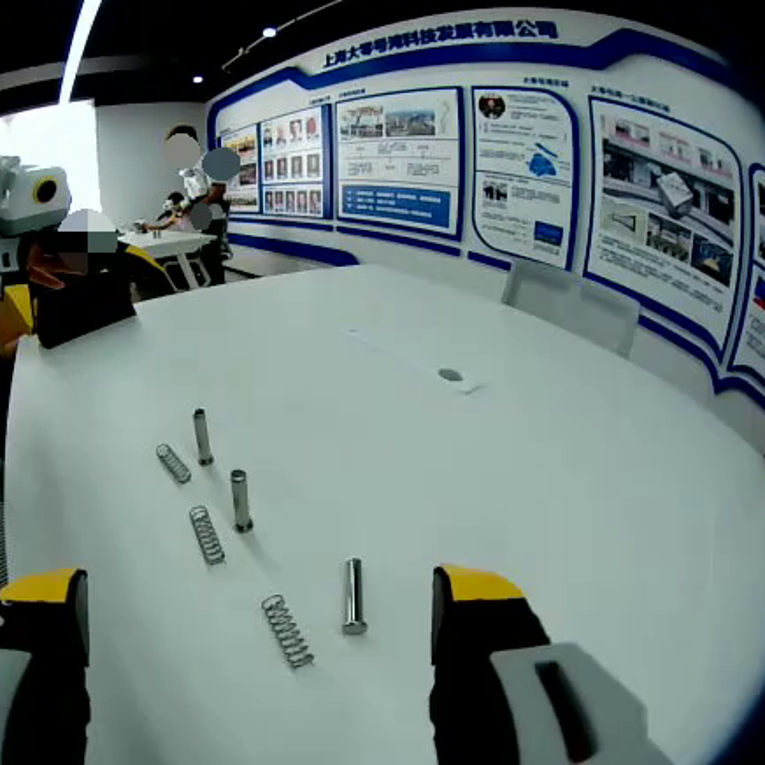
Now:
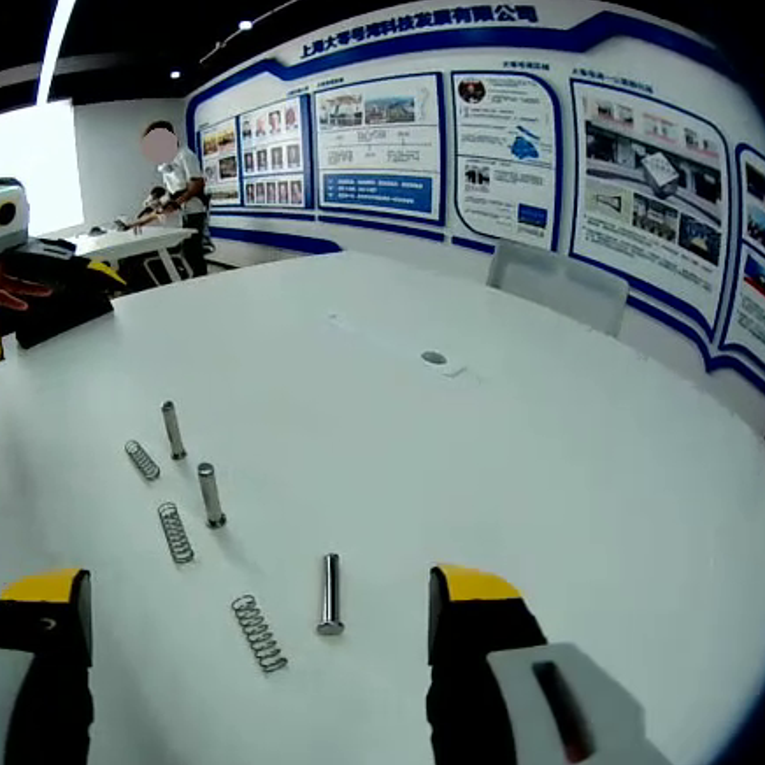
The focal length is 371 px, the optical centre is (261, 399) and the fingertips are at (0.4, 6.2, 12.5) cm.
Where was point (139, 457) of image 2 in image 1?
[170, 460]
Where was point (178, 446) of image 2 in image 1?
[206, 452]
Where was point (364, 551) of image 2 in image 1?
[384, 555]
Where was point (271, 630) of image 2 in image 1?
[298, 628]
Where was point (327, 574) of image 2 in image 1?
[350, 578]
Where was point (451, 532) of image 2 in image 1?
[463, 539]
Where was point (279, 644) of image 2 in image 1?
[306, 642]
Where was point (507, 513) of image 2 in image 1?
[515, 521]
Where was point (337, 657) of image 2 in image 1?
[361, 655]
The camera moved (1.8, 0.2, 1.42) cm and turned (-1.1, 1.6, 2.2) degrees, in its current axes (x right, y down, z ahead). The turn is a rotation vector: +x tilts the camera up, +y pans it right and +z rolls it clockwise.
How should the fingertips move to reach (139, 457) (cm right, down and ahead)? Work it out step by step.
Match in image 1: (170, 460)
Lens distortion: too large to triangulate
Depth: about 34.3 cm
Right of the camera: about -11.8 cm
Down from the camera: about 5.6 cm
Offset = (right, down, depth) - fingertips = (-11.8, 5.6, 34.3) - (0.4, 6.2, 12.5) = (-12.2, -0.6, 21.8) cm
Would closing now pinch that exact spot? no
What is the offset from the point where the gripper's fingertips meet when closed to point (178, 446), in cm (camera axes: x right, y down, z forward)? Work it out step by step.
Match in image 1: (206, 452)
Lens distortion: too large to triangulate
Depth: about 34.1 cm
Right of the camera: about -7.8 cm
Down from the camera: about 4.5 cm
Offset = (right, down, depth) - fingertips = (-7.8, 4.5, 34.1) - (0.4, 6.2, 12.5) = (-8.2, -1.7, 21.6) cm
Would closing now pinch that exact spot? no
